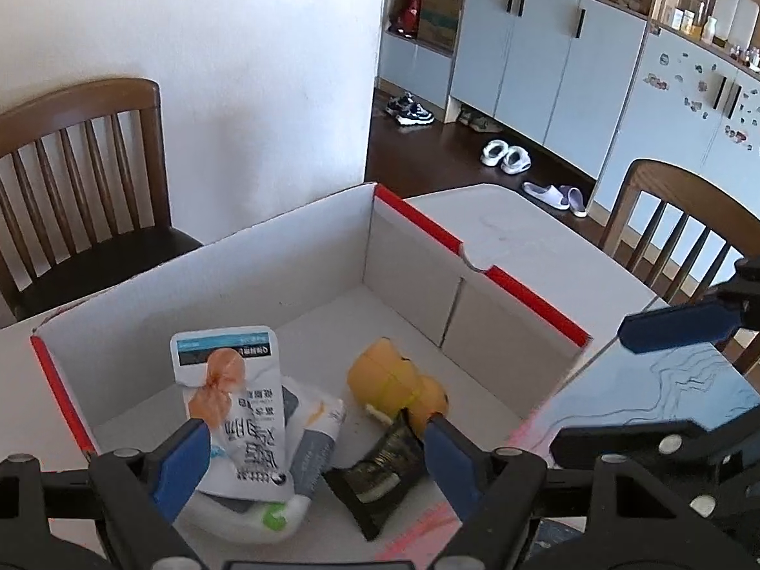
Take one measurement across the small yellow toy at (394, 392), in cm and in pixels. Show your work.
True size: about 4.1 cm
Edges: (377, 413), (416, 368)
Apparent size = sqrt((416 - 377)^2 + (413 - 368)^2) = 60 px
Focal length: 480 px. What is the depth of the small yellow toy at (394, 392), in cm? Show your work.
Depth = focal length * true size / apparent size = 480 * 4.1 / 60 = 32.8 cm
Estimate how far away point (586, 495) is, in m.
0.08
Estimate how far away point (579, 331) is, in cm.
27.6
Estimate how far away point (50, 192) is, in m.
0.86
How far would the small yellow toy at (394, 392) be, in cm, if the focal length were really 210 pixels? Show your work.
Depth = focal length * true size / apparent size = 210 * 4.1 / 60 = 14.3 cm
